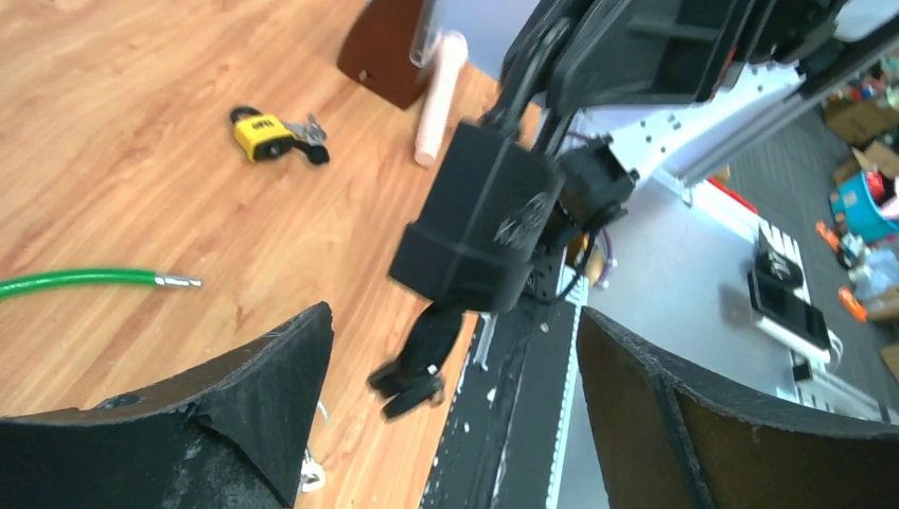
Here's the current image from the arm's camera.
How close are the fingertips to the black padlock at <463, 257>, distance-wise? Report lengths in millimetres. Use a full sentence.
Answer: The distance separating the black padlock at <463, 257> from the fingertips is 41mm.
